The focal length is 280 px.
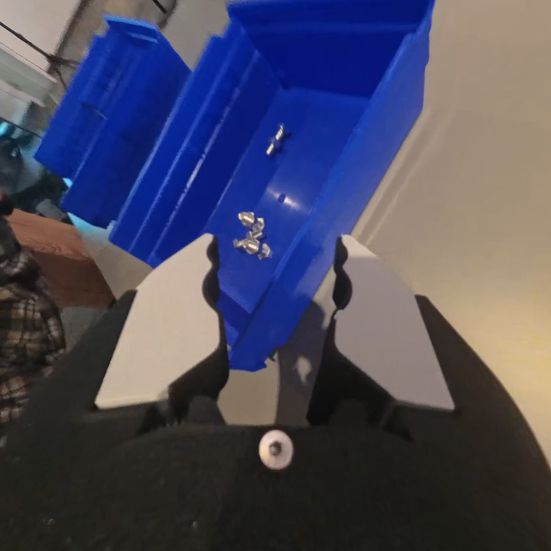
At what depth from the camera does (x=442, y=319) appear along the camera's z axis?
8.3cm

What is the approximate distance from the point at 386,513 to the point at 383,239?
23.4cm

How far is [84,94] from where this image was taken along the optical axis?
0.48 meters

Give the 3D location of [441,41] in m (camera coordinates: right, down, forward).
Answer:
(0.160, -0.227, 0.250)

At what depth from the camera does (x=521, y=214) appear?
0.20m

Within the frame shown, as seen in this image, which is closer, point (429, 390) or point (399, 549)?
point (399, 549)

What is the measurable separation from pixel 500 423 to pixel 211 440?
0.191 ft

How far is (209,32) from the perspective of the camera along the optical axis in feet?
1.49

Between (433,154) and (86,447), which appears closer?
(86,447)

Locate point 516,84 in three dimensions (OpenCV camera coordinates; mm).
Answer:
(197, -158, 215)

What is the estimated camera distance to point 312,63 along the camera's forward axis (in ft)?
0.91

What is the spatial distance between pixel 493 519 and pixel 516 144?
267 millimetres

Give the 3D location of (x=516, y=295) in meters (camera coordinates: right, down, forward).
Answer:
(0.172, 0.013, 0.198)

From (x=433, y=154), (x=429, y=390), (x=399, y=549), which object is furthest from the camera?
(x=433, y=154)

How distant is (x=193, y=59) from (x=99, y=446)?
0.59 metres

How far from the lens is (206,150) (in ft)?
1.05

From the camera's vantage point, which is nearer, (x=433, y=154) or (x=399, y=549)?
(x=399, y=549)

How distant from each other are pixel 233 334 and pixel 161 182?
0.19 metres

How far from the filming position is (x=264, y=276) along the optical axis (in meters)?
0.31

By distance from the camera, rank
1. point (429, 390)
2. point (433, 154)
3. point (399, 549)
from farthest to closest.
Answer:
point (433, 154), point (429, 390), point (399, 549)

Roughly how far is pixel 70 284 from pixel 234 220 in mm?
641

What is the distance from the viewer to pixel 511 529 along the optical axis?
4.6 cm

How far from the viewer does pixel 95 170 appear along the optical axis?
39.4cm
